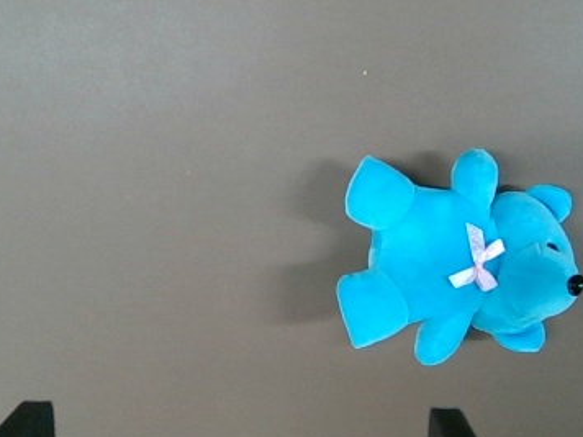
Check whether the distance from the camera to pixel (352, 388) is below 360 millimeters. nope
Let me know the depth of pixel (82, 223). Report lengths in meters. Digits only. 0.562
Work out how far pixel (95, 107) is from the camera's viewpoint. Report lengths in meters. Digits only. 0.541
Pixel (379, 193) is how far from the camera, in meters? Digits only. 0.498
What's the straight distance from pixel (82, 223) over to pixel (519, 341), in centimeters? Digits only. 39.0
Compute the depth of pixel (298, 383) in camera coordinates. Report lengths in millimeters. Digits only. 586
